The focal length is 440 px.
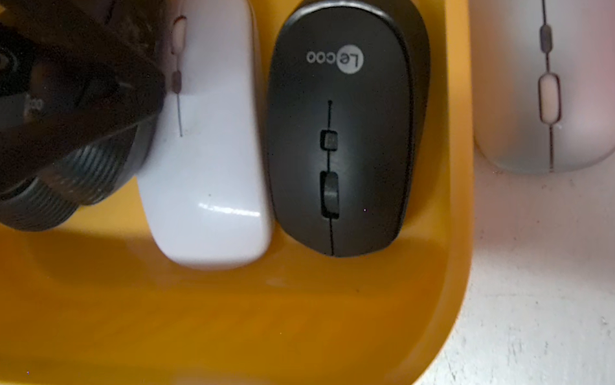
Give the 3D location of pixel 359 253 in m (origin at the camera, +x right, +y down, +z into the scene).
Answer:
(0.021, 0.021, 0.167)

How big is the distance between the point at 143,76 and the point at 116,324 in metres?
0.092

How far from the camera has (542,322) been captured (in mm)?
155

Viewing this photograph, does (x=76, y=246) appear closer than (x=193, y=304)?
No

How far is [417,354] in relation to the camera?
0.384 ft

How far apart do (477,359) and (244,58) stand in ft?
0.473

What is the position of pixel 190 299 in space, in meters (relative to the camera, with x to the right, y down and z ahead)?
(-0.047, 0.042, 0.203)

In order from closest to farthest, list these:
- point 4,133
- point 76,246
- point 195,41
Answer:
1. point 4,133
2. point 195,41
3. point 76,246

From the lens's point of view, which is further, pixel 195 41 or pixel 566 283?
pixel 195 41

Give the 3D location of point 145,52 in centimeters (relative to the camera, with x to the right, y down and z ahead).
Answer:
(-5.9, -5.0, 18.2)

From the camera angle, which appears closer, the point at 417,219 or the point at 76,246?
the point at 417,219

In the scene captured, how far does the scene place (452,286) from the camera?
10.8 cm

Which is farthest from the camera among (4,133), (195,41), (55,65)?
(195,41)

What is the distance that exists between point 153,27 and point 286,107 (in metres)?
0.065

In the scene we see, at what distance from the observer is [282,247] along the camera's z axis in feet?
0.646

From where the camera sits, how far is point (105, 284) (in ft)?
0.747

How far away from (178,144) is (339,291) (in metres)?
0.084

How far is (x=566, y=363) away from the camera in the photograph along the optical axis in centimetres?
15.1

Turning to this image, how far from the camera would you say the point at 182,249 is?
0.199 meters

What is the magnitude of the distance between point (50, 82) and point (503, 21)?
0.490ft

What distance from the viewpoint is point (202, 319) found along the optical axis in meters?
0.187

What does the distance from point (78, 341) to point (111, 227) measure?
0.059 m

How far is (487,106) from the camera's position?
144 mm
